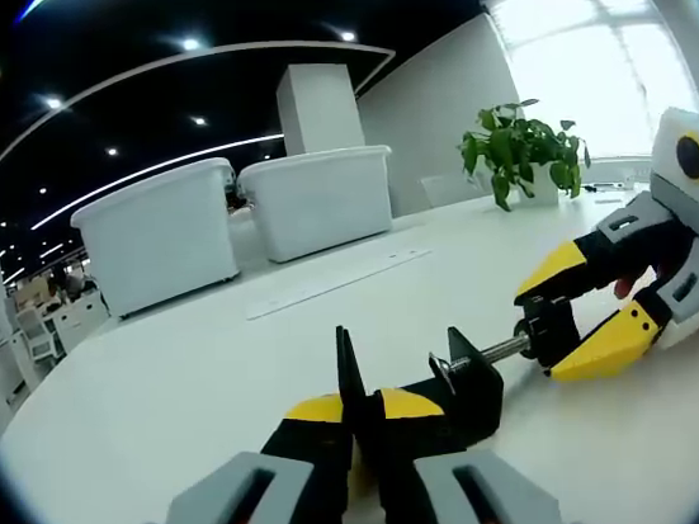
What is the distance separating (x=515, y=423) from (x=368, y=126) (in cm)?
454.9

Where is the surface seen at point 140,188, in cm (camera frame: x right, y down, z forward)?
(-44.5, -15.2, 42.3)

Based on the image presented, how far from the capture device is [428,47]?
238.8cm

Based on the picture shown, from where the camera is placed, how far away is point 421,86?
275.5cm

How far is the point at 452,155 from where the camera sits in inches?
108.54

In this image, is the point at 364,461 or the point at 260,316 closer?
the point at 364,461

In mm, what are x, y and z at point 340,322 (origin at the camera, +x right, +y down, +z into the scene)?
(-9, 57, 248)

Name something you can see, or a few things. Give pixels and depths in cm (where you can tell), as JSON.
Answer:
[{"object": "black metal clamp fixture", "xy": [450, 396], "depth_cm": 9.6}, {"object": "green potted plant", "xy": [523, 149], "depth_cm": 53.1}, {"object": "silver threaded screw", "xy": [489, 353]}]

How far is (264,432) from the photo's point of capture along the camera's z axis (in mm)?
124

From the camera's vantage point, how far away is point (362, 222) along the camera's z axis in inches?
27.23

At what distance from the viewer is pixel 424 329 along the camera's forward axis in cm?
19.9

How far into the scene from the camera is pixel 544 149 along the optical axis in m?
0.501

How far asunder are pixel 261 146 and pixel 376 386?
514.7 cm

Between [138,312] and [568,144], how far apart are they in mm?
1173

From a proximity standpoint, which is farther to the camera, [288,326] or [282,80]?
[282,80]

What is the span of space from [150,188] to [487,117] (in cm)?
88.7

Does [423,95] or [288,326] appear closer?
[288,326]

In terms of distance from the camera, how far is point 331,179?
2.043 ft
